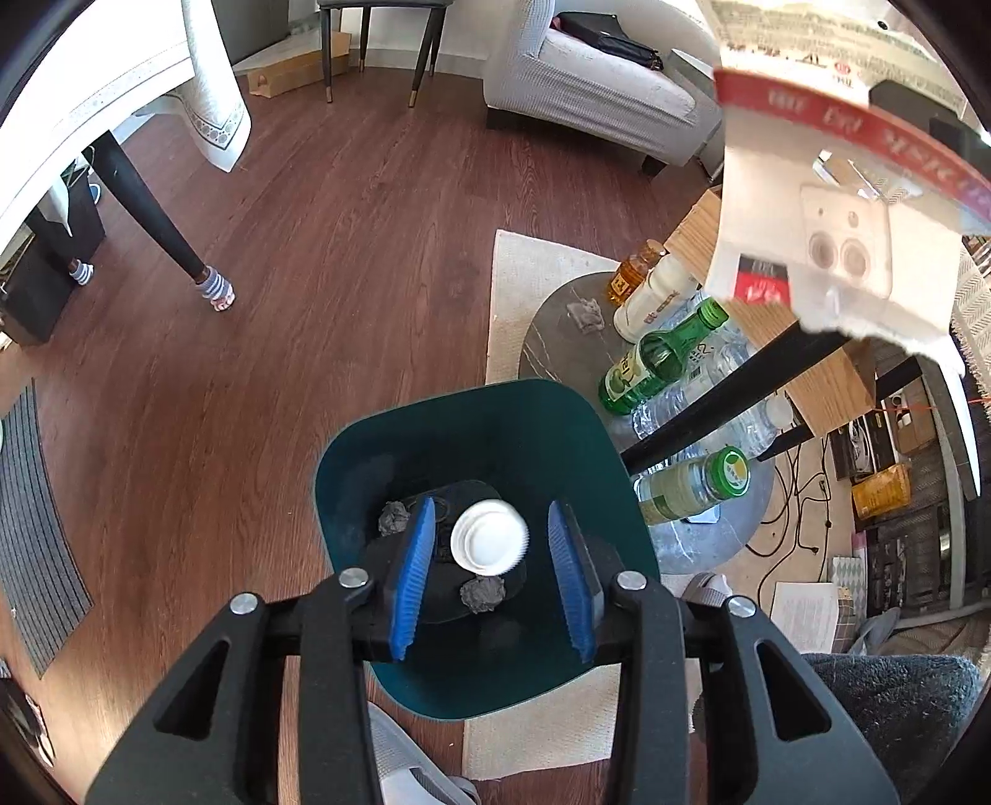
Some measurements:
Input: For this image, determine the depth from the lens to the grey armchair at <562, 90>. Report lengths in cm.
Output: 74.9 centimetres
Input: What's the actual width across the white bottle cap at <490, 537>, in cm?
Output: 2.6 centimetres
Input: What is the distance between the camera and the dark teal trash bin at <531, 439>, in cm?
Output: 38.4 centimetres
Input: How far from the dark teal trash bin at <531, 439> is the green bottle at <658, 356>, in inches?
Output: 6.6 inches
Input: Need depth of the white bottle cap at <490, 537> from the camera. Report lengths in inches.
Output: 4.7 inches
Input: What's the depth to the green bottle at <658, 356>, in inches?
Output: 15.2 inches
